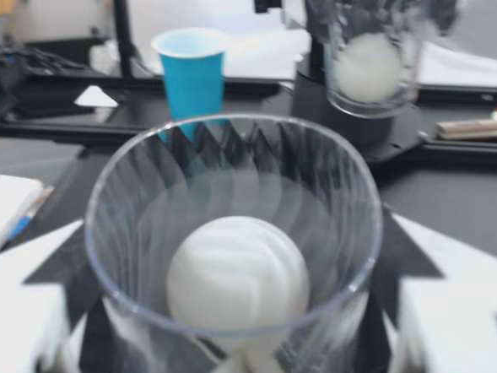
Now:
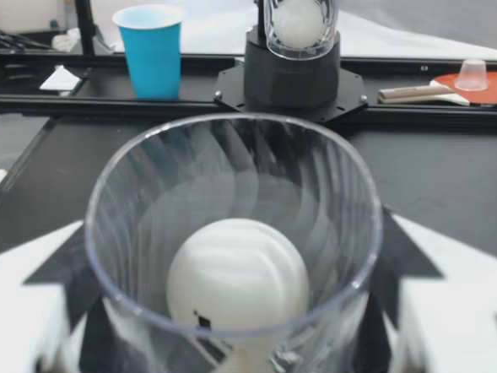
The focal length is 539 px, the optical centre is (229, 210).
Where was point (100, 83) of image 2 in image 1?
[138, 107]
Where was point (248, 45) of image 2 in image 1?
[296, 75]
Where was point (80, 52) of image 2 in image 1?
[118, 75]
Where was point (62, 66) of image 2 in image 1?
[98, 87]
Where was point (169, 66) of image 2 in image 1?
[209, 94]
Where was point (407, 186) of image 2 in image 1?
[472, 241]
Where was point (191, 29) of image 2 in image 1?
[233, 49]
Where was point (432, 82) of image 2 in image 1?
[495, 114]
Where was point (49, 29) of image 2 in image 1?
[88, 35]
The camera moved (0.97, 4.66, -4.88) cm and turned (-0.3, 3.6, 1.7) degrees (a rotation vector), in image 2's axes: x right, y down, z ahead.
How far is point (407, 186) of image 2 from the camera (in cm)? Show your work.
Match in image 1: (472, 241)
Lens distortion: small
Without the rotation = (472, 241) rotated by (0.3, -3.6, -1.7) degrees = (433, 231)
Shift in y = 231 − 186 = 45 px
Pixels from centre = 231 − 210 = 21 px
Depth = (focal length × move down − pixels from centre × move ahead) / shift = (539 × 4.66 − 21 × (-4.88)) / 45 = (2511.74 − (-102.48)) / 45 = 2614.22 / 45 = 58.1 cm
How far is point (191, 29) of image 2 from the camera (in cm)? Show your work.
Match in image 1: (233, 49)
Lens distortion: small
Without the rotation = (233, 49) rotated by (0.3, -3.6, -1.7) degrees = (194, 46)
Shift in y = 46 − 29 = 17 px
Pixels from centre = 46 − 210 = -164 px
Depth = (focal length × move down − pixels from centre × move ahead) / shift = (539 × 4.66 − (-164) × (-4.88)) / 17 = (2511.74 − 800.32) / 17 = 1711.42 / 17 = 100.7 cm
